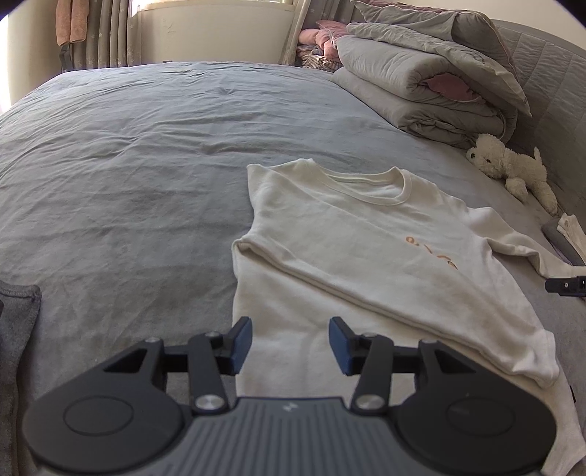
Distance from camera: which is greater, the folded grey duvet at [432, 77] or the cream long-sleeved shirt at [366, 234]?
the folded grey duvet

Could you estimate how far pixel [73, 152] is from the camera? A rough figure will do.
0.32 meters

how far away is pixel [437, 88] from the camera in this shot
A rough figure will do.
0.55 meters

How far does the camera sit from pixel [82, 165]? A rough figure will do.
0.30 meters

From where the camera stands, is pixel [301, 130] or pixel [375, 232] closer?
pixel [375, 232]

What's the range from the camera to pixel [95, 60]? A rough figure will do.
1.40 meters

